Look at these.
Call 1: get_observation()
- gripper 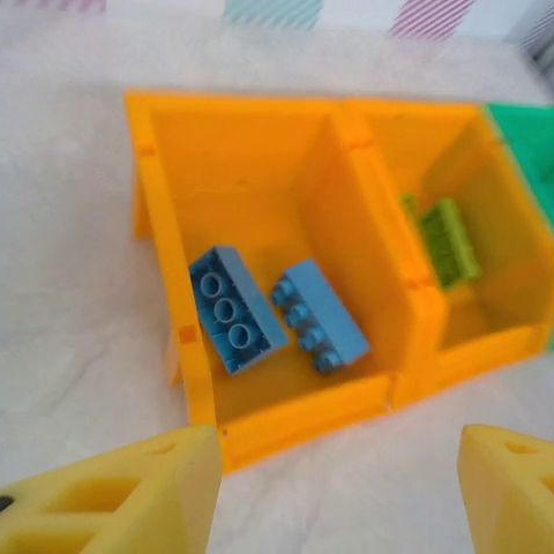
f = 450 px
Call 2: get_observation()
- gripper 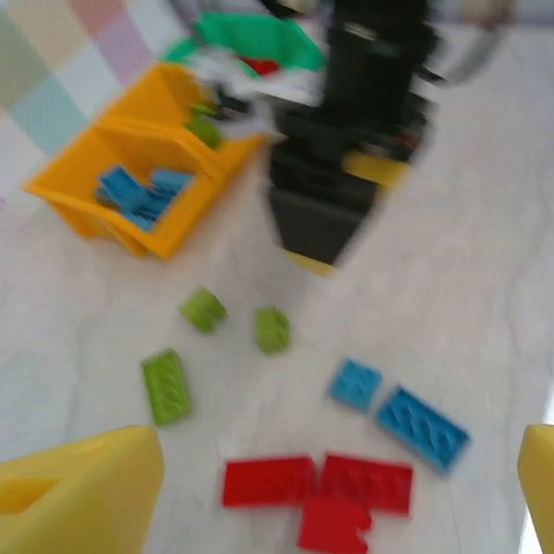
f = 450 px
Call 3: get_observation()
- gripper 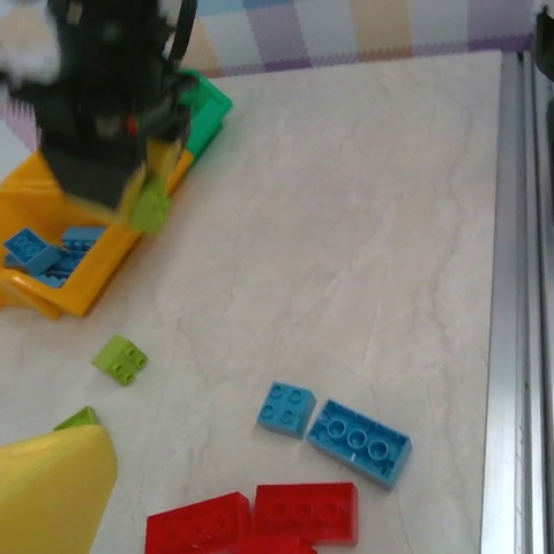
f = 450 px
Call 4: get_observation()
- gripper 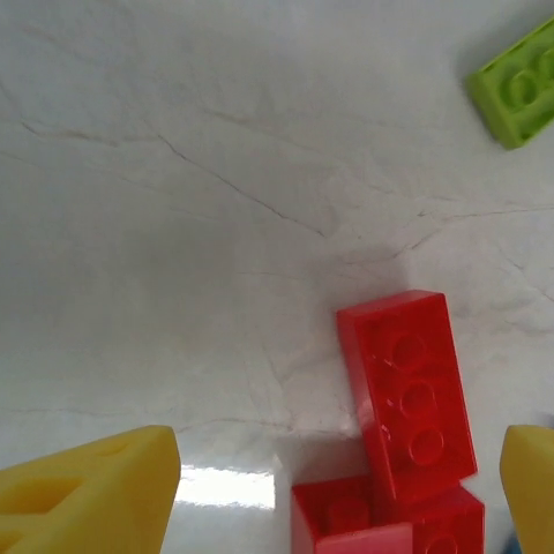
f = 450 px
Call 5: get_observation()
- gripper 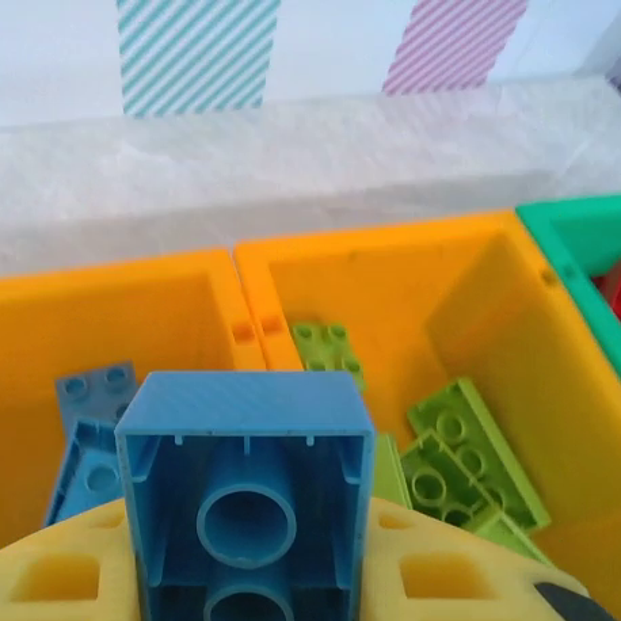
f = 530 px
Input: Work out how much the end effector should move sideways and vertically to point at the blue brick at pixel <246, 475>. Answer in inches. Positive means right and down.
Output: (0.0, -1.1)
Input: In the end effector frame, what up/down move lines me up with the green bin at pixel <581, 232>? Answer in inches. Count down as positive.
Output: -0.4
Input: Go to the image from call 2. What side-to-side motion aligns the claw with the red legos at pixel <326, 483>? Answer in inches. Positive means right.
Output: -0.3
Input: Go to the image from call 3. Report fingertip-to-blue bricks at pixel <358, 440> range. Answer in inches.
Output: 8.9
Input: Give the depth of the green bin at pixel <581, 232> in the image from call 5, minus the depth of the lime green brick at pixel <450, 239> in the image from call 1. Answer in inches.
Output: -3.9
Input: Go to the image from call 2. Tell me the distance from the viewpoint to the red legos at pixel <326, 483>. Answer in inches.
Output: 12.4
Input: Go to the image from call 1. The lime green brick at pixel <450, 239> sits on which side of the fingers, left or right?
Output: right
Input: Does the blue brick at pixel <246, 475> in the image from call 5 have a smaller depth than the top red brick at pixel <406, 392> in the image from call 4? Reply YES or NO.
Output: YES
